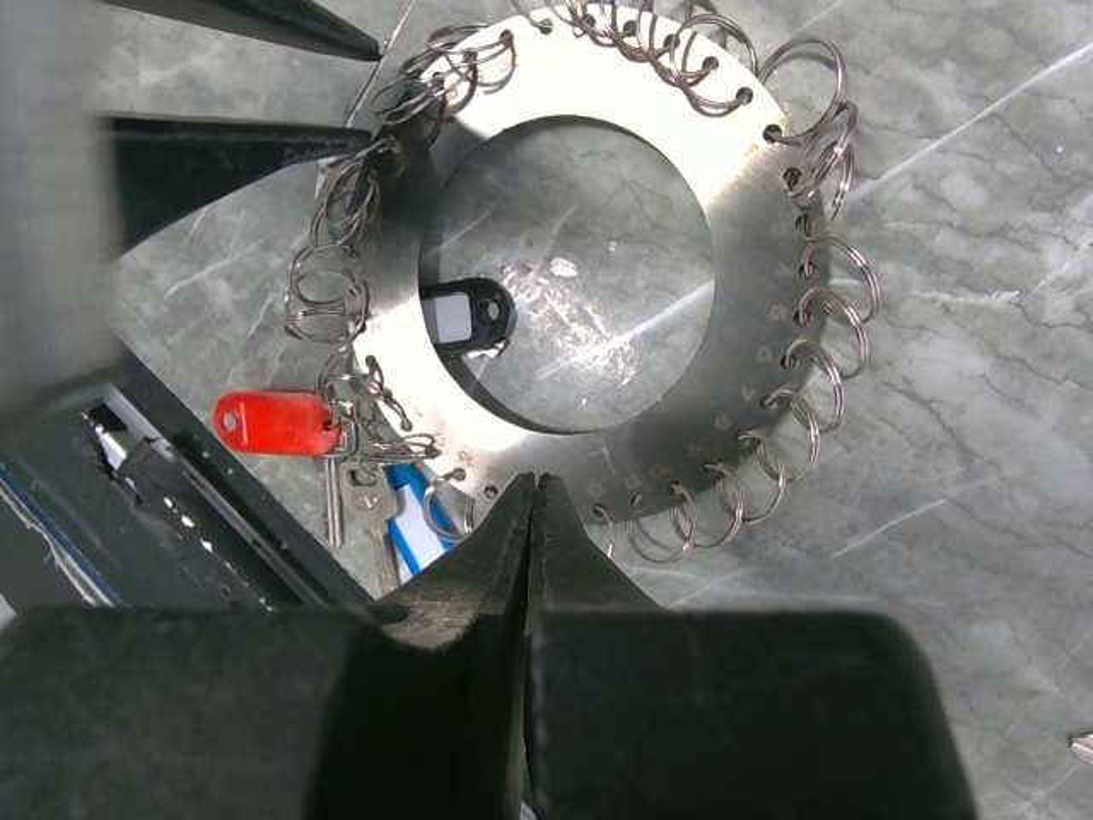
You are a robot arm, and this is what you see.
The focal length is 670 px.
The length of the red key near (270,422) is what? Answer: It measures roughly 4.2 cm.
